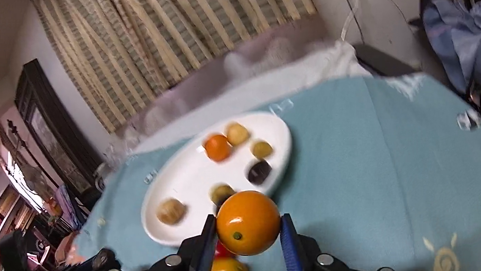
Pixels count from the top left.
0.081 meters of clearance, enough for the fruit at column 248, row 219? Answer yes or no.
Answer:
Yes
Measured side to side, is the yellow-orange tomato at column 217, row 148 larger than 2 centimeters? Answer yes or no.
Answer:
Yes
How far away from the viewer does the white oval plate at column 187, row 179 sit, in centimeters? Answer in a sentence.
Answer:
The camera is separated from the white oval plate at column 187, row 179 by 37 centimeters.
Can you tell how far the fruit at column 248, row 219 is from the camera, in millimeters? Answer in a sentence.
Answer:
Seen from the camera, the fruit at column 248, row 219 lies at a depth of 108 millimeters.
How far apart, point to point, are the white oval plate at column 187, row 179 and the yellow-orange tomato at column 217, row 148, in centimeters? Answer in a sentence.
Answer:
In the real scene, the white oval plate at column 187, row 179 and the yellow-orange tomato at column 217, row 148 are separated by 9 centimeters, point to point.
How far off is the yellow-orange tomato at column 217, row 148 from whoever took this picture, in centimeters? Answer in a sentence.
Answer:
The distance from the camera to the yellow-orange tomato at column 217, row 148 is 33 centimeters.
